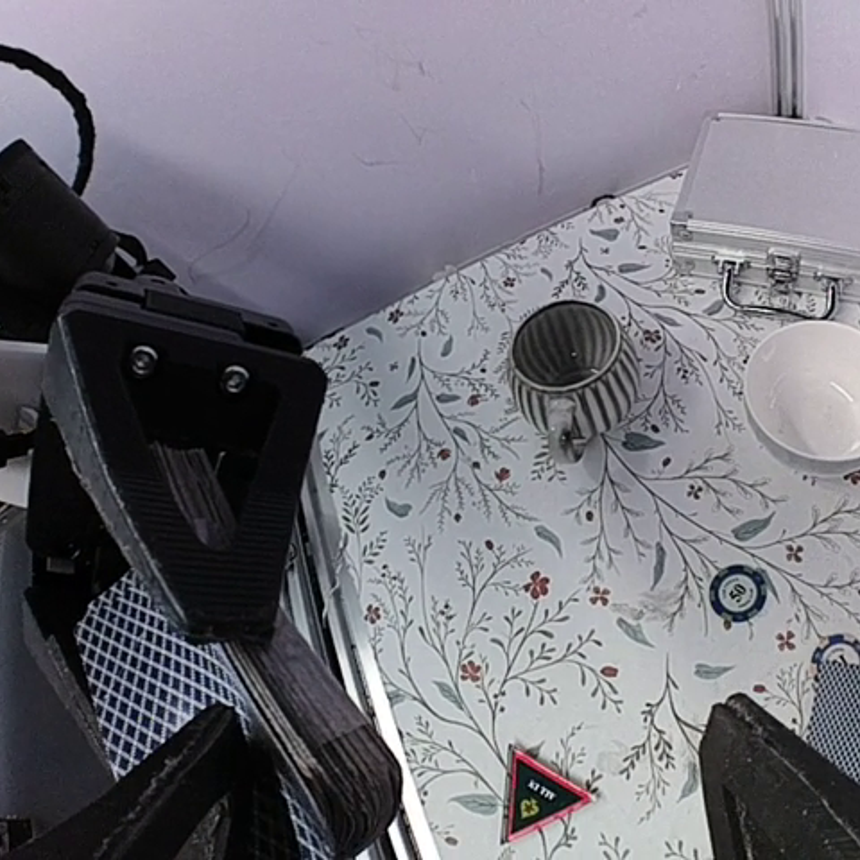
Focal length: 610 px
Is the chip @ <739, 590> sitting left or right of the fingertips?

Right for the chip @ <739, 590>.

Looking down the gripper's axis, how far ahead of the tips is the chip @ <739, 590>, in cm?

Approximately 22.7 centimetres.

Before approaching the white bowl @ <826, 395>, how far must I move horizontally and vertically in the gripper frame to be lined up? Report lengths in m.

Shift 0.268 metres to the right and 0.063 metres down.

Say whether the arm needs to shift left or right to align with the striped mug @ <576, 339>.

That's right.

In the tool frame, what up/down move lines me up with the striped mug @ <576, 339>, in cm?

Move 4.9 centimetres down.

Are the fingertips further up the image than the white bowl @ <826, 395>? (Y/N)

N.

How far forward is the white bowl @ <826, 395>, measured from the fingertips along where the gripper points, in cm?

I'd say 31.2 centimetres.

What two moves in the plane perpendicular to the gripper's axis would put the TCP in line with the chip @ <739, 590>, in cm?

To line the gripper up with the chip @ <739, 590> in its own frame, it should move 18.1 centimetres to the right and 17.0 centimetres down.

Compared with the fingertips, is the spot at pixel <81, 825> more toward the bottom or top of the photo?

The spot at pixel <81, 825> is nearer the bottom of the photo than the fingertips.

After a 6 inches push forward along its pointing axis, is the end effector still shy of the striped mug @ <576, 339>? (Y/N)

Y.

